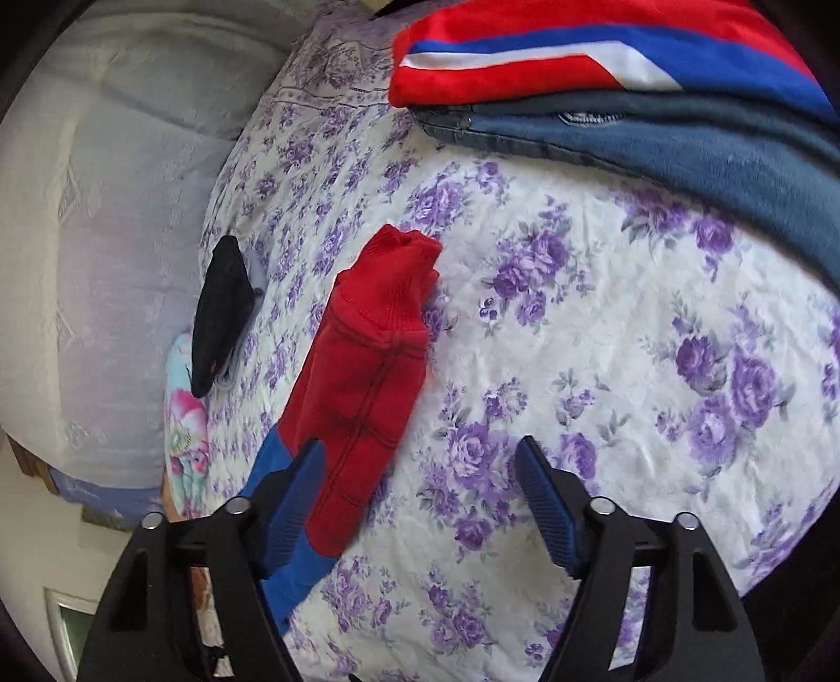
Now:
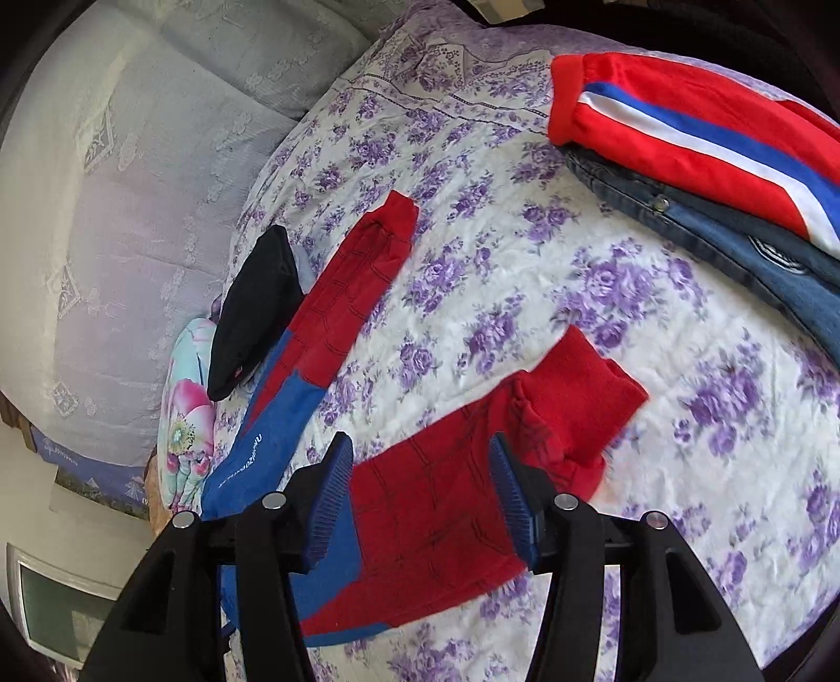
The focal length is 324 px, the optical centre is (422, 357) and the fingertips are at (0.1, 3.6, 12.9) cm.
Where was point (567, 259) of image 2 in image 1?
[406, 198]
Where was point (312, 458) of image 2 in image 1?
[265, 422]
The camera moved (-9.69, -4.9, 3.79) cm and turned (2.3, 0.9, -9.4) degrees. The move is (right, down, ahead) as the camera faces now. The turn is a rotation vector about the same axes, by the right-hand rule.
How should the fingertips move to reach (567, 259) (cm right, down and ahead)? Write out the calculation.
In image 1: (406, 198)
Lens distortion: too large to triangulate
Depth ≈ 20.1 cm
Right of the camera ≈ 10.0 cm
Down from the camera ≈ -6.8 cm
From the fingertips = (right, down, depth) - fingertips = (10.0, -6.8, 20.1) - (0.1, 3.6, 12.9) = (9.9, -10.4, 7.2) cm
If I closed now, would that point be between the fingertips? no
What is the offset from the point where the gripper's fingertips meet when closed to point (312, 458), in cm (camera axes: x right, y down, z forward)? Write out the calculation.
In image 1: (265, 422)
Lens distortion: too large to triangulate
Depth ≈ 32.5 cm
Right of the camera ≈ -11.9 cm
Down from the camera ≈ 10.9 cm
From the fingertips = (right, down, depth) - fingertips = (-11.9, 10.9, 32.5) - (0.1, 3.6, 12.9) = (-12.0, 7.3, 19.6) cm
If I closed now, would that point be between the fingertips? no
